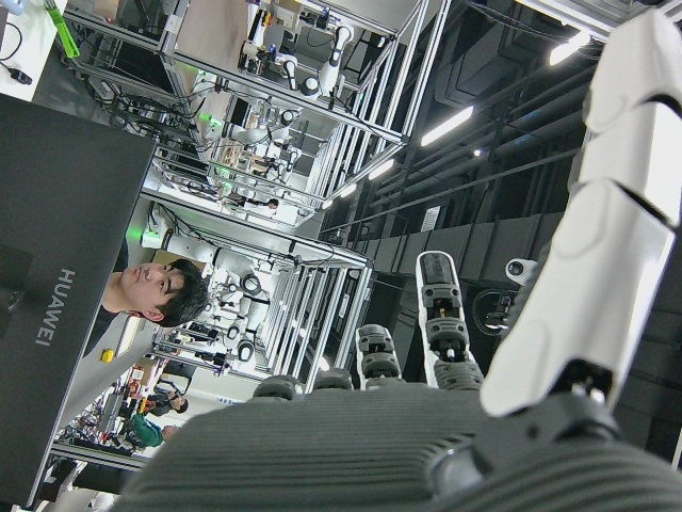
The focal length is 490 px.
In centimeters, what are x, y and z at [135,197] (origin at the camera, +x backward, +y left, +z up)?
(-71.3, 29.8, 8.9)

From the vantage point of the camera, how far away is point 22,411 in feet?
2.187

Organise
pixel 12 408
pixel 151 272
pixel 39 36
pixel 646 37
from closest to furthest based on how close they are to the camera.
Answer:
1. pixel 646 37
2. pixel 12 408
3. pixel 39 36
4. pixel 151 272

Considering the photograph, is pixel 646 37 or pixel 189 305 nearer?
pixel 646 37

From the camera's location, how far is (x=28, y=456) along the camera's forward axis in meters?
0.669

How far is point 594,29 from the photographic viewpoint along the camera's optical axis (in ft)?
2.234

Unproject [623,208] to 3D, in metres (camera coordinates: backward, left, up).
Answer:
(-0.106, -0.061, 0.011)

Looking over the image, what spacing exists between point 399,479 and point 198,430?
0.046m

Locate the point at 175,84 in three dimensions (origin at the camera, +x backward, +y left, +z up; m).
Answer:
(-2.556, 0.865, 0.904)

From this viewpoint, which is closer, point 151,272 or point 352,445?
point 352,445

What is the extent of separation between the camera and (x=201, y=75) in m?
2.816

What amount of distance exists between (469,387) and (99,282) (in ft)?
2.075

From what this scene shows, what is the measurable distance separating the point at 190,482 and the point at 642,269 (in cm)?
10.2

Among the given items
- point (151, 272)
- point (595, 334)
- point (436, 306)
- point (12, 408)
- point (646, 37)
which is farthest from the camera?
point (151, 272)

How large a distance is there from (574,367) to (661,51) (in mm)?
82

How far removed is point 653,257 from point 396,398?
0.066 m

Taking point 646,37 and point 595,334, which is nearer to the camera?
point 595,334

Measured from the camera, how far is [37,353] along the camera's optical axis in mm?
670

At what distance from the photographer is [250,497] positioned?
0.317ft

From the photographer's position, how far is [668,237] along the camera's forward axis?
107mm

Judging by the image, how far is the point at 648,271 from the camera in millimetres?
102

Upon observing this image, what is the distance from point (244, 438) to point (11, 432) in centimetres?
72.7

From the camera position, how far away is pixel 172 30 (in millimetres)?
2193
